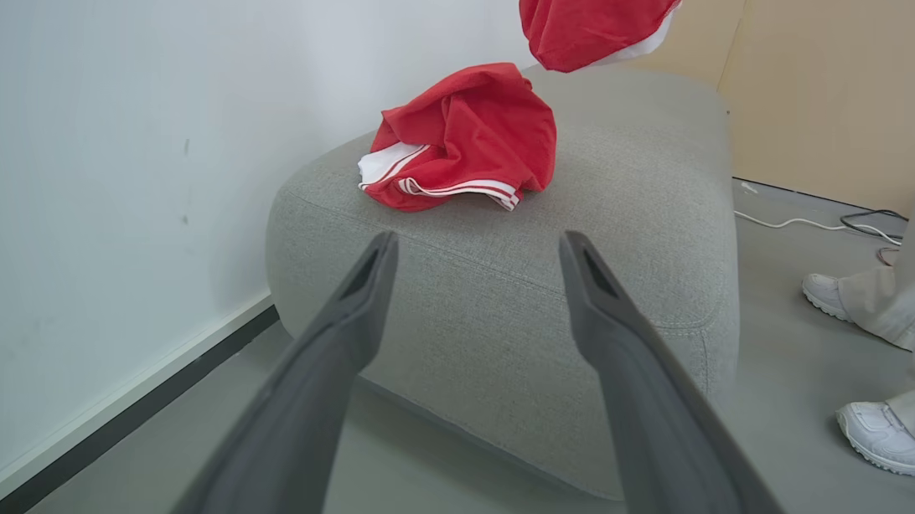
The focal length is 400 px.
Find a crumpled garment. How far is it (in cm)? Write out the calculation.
Pixel: (466, 138)
Endpoints: (456, 72), (458, 194)
Span in pixels = sqrt((458 - 456)**2 + (194 - 72)**2) = 122 px
Actual span ~ 12.7 cm
Distance from the camera = focal length * actual span / span in pixels = 400 * 12.7 / 122 = 41.6 cm
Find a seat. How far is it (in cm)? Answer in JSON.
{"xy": [509, 289], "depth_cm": 38.3}
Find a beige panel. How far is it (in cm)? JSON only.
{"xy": [843, 36], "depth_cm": 115.2}
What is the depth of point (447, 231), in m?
0.417
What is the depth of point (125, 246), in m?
0.462
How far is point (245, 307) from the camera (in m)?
0.644
